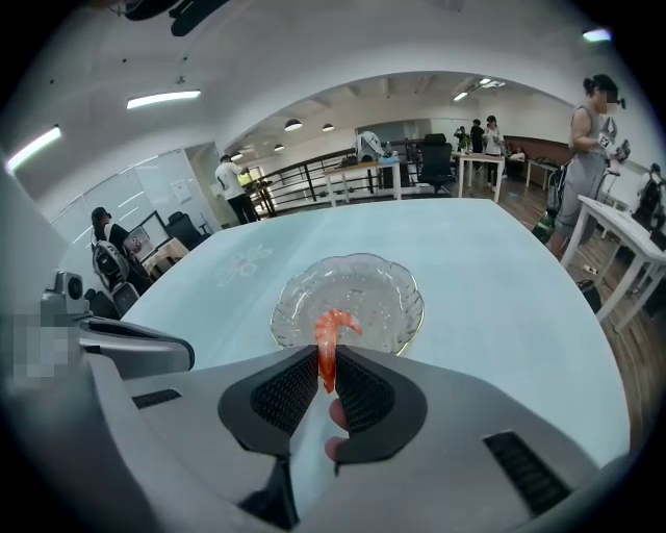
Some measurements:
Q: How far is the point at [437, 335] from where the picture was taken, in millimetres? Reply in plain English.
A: The point at [437, 335] sits about 127 mm away.
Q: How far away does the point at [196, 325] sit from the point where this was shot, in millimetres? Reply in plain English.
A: Approximately 217 mm.
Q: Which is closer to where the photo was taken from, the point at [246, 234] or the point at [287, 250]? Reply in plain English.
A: The point at [287, 250] is nearer the lens.
